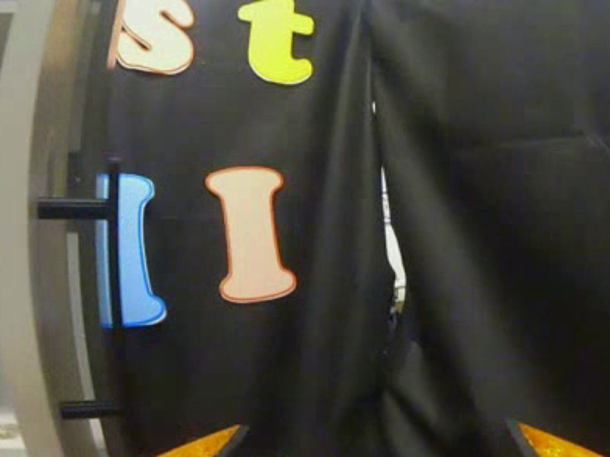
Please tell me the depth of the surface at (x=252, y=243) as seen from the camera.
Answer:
Depth: 106.6 cm.
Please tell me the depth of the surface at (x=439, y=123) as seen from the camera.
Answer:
Depth: 97.6 cm.
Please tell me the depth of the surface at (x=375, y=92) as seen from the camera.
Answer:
Depth: 121.4 cm.
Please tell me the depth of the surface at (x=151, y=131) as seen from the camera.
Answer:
Depth: 96.1 cm.
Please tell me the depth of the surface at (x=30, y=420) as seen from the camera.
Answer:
Depth: 16.1 cm.
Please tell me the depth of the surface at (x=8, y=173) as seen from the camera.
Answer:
Depth: 15.5 cm.
